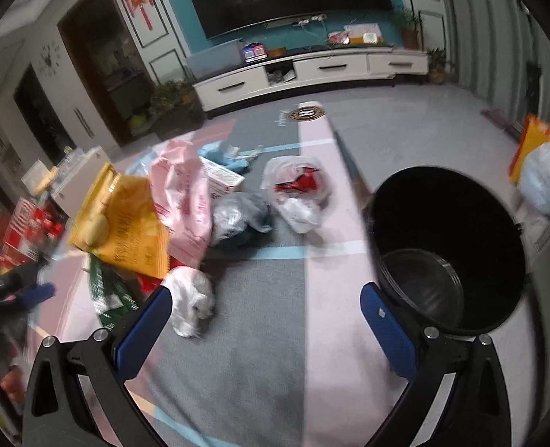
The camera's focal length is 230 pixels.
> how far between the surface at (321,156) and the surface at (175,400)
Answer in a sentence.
A string stretched from the surface at (321,156) to the surface at (175,400) would measure 36.4 centimetres.
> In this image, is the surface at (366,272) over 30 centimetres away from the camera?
nope
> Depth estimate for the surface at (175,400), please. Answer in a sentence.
Measured from the camera, the surface at (175,400) is 14.9 centimetres away.
